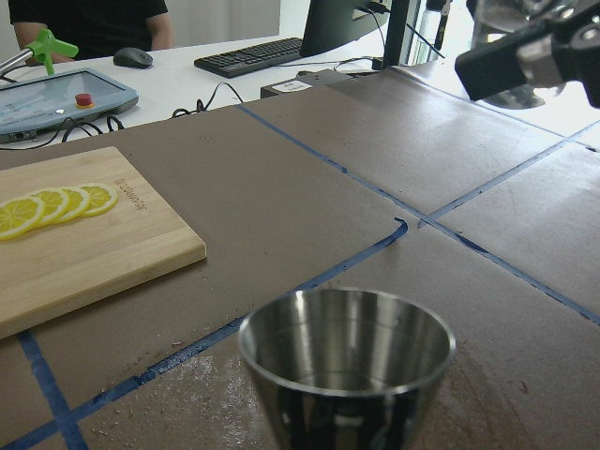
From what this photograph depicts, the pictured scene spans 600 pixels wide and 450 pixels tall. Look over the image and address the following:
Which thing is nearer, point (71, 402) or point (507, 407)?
point (71, 402)

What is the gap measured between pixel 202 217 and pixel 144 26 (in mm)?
1353

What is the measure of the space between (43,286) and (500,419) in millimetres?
360

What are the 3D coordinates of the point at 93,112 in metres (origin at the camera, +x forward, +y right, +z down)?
(0.848, -0.404, -0.225)

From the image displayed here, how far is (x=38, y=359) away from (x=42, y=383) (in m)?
0.023

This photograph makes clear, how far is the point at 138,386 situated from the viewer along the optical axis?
304 millimetres

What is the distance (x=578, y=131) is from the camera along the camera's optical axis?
0.759 meters

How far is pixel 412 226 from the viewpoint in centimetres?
48.6

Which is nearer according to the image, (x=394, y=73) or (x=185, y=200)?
(x=185, y=200)

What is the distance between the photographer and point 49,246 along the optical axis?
0.388 meters

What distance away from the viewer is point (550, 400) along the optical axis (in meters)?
0.319

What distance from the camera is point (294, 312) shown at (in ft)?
0.464

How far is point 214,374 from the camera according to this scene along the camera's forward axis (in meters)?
0.316

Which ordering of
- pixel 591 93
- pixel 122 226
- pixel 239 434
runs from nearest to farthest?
pixel 591 93 → pixel 239 434 → pixel 122 226

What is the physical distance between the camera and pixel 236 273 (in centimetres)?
40.4

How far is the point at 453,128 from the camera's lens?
72.4cm

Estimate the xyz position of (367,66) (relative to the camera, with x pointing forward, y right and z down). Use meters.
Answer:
(1.318, 0.204, -0.488)

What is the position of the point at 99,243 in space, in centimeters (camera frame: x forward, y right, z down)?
(39.7, -18.3, 1.4)

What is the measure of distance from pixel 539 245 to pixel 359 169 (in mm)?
234

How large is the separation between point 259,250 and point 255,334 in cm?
30.8

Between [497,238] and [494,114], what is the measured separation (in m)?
0.402

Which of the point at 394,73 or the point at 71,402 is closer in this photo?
the point at 71,402

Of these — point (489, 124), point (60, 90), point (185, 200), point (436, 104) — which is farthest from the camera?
point (60, 90)
